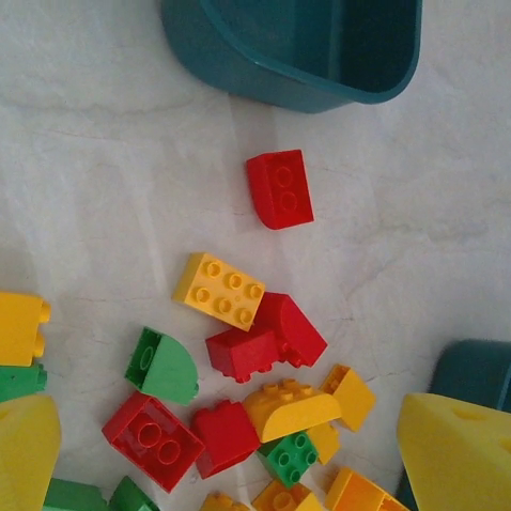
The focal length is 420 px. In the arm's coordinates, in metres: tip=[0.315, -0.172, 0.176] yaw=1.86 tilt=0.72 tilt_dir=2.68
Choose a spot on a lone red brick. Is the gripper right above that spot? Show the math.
Lone red brick: at (279, 189)
Going straight down, the gripper lands at: (78, 337)
Offset right in the picture ≈ 0.116 m
Offset up in the picture ≈ 0.087 m
Picture right, in the arm's axes = (cos(yaw), sin(yaw)) = (cos(1.86), sin(1.86)) = (-0.285, 0.958)
Picture up, in the arm's axes = (-sin(yaw), cos(yaw)) = (-0.958, -0.285)
Move = offset right × picture right + offset up × picture up = 0.116 × (-0.285, 0.958) + 0.087 × (-0.958, -0.285) = (-0.116, 0.086) m
New position = tip + move = (0.315, -0.172) + (-0.116, 0.086) = (0.199, -0.086) m
Length of the move = √((-0.116)² + 0.086²) = 0.144 m
Lined up (within 0.02 m)? 0.144 ≥ 0.02, so no
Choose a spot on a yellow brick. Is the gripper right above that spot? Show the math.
Yellow brick: at (219, 291)
Going straight down, the gripper lands at: (78, 337)
Offset right in the picture ≈ 0.076 m
Offset up in the picture ≈ 0.023 m
Picture right, in the arm's axes = (cos(yaw), sin(yaw)) = (cos(1.86), sin(1.86)) = (-0.285, 0.958)
Picture up, in the arm's axes = (-sin(yaw), cos(yaw)) = (-0.958, -0.285)
Move = offset right × picture right + offset up × picture up = 0.076 × (-0.285, 0.958) + 0.023 × (-0.958, -0.285) = (-0.044, 0.066) m
New position = tip + move = (0.315, -0.172) + (-0.044, 0.066) = (0.271, -0.106) m
Length of the move = √((-0.044)² + 0.066²) = 0.079 m
Lined up (within 0.02 m)? 0.079 ≥ 0.02, so no
